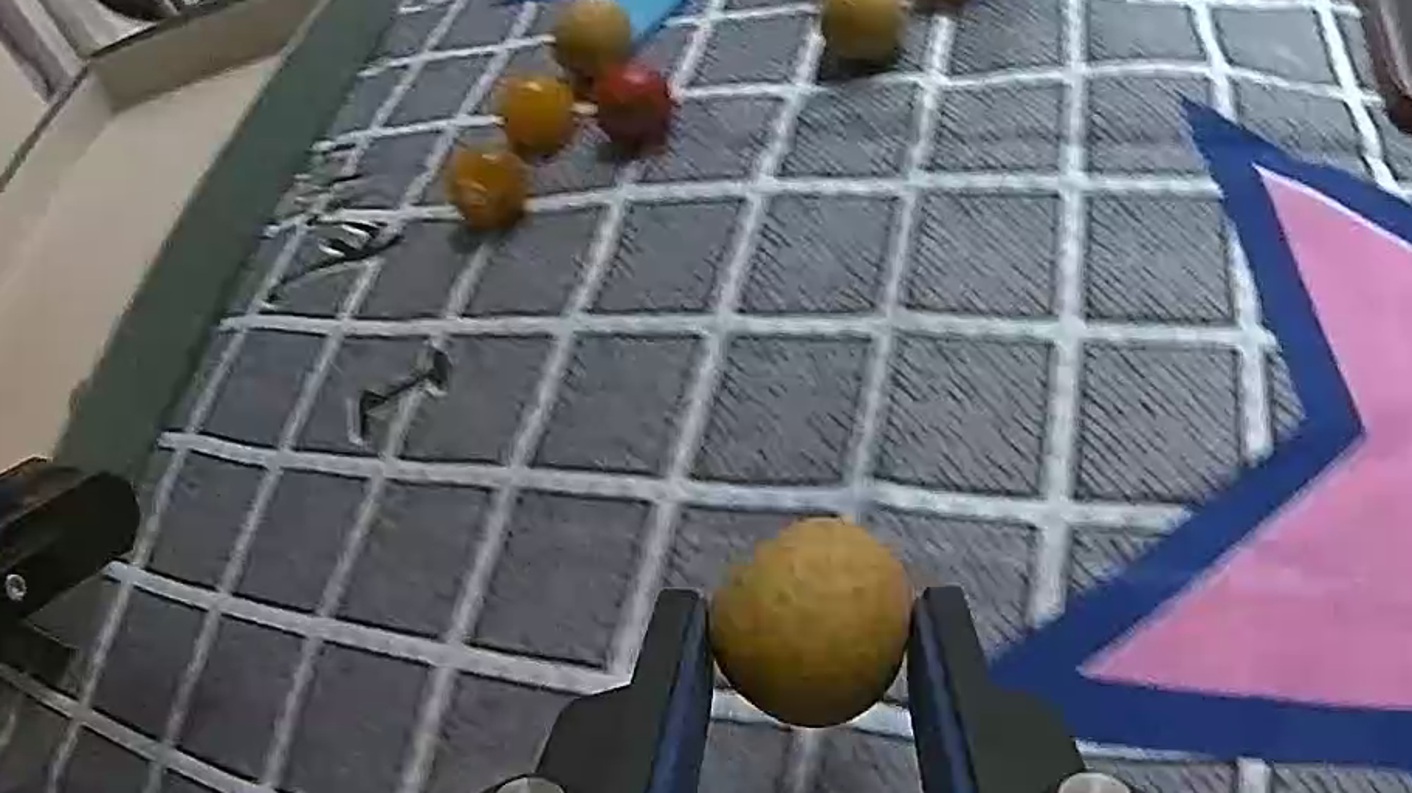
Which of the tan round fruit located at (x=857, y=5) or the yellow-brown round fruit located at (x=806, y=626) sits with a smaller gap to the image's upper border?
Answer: the tan round fruit
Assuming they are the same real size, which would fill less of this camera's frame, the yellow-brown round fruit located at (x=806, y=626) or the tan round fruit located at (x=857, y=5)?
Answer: the tan round fruit
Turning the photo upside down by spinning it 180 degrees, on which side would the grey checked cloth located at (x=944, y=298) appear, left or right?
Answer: left
